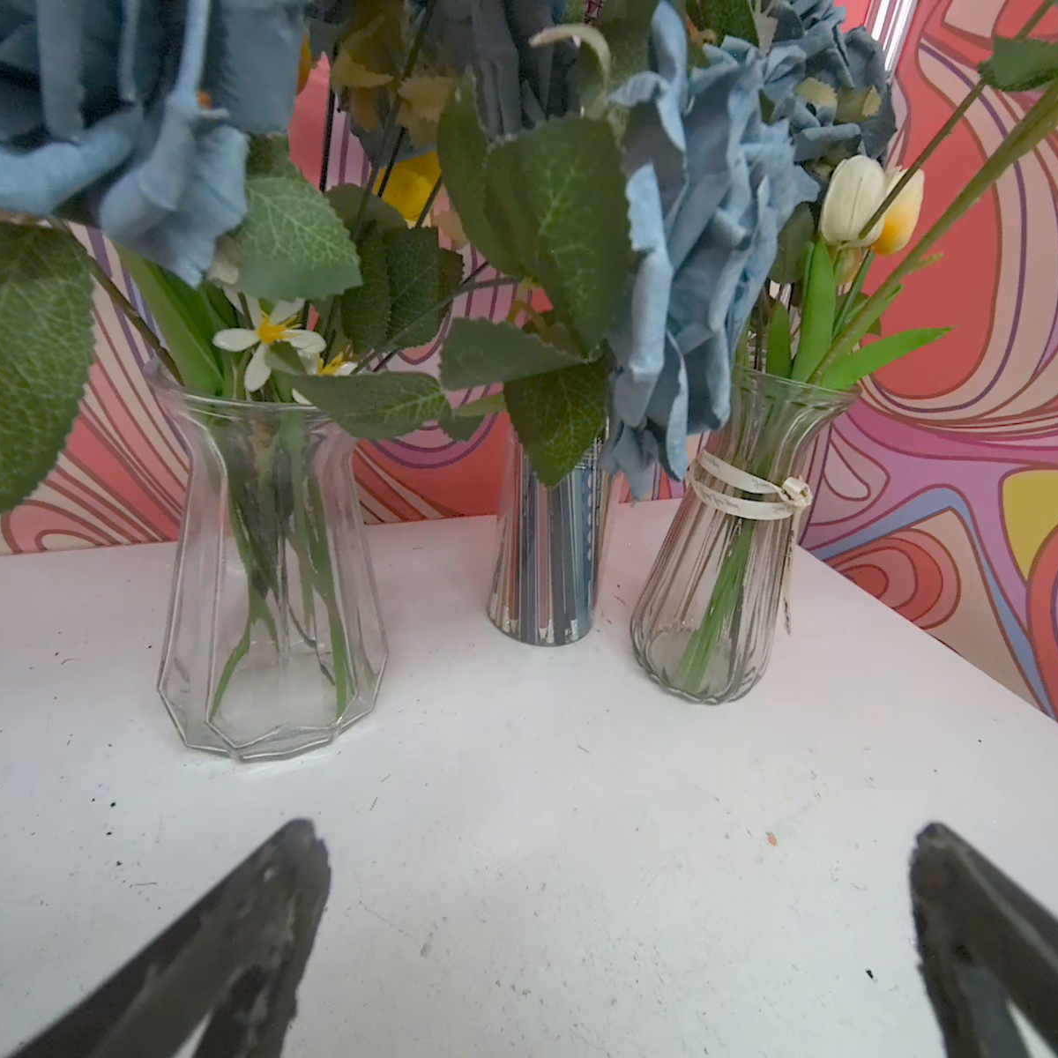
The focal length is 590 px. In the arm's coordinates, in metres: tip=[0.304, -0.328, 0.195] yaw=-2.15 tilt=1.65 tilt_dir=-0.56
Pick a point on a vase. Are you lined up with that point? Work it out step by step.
Vase: at (705, 614)
Going straight down, the gripper lands: below the picture
Error right in the picture ≈ 0.091 m
Error up in the picture ≈ 0.272 m
Picture right, in the arm's axes = (cos(yaw), sin(yaw)) = (cos(-2.15), sin(-2.15)) = (-0.547, -0.837)
Picture up, in the arm's axes = (-sin(yaw), cos(yaw)) = (0.837, -0.547)
Move = error right × picture right + error up × picture up = 0.091 × (-0.547, -0.837) + 0.272 × (0.837, -0.547) = (0.178, -0.225) m
New position = tip + move = (0.304, -0.328) + (0.178, -0.225) = (0.482, -0.553) m
Distance to move = √(0.178² + (-0.225)²) = 0.287 m
Lined up (within 0.02 m)? 0.287 ≥ 0.02, so no
